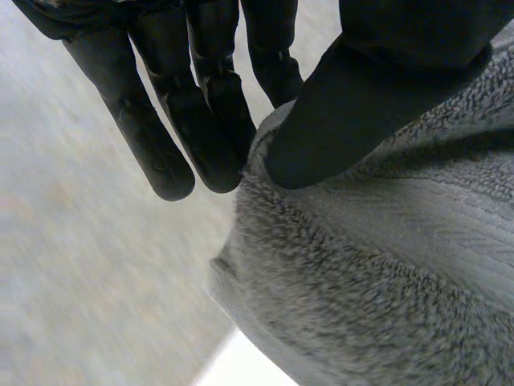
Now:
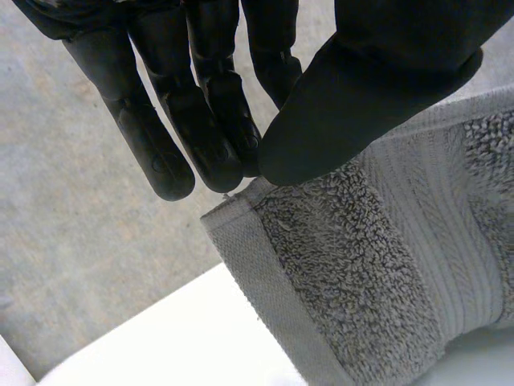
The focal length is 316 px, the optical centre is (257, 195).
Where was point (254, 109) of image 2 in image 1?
hidden
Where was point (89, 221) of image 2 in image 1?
[110, 322]
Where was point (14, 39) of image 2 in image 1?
out of view
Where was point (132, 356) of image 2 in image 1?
out of view
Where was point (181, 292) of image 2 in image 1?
[224, 355]
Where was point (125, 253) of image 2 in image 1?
[156, 339]
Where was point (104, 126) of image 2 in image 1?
[93, 223]
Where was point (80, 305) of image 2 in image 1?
out of view
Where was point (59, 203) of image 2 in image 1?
[73, 317]
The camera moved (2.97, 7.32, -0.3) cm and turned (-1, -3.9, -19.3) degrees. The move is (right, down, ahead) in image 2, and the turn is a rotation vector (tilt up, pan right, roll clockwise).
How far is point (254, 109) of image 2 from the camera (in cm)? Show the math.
Match in image 1: hidden, so can't triangulate
Estimated depth: about 65.7 cm
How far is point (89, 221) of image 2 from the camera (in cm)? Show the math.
Match in image 1: (110, 322)
Lens distortion: small
With the camera's turn undone = (110, 322) rotated by (1, 3.9, 19.3) degrees = (105, 262)
Shift in y = 262 - 221 = 41 px
Pixels from centre = 262 - 195 = 67 px
Depth = (focal length * move down - pixels from centre * move ahead) / shift = (316 * 7.32 - 67 * (-0.3)) / 41 = (2313.12 - (-20.1)) / 41 = 2333.22 / 41 = 56.9 cm
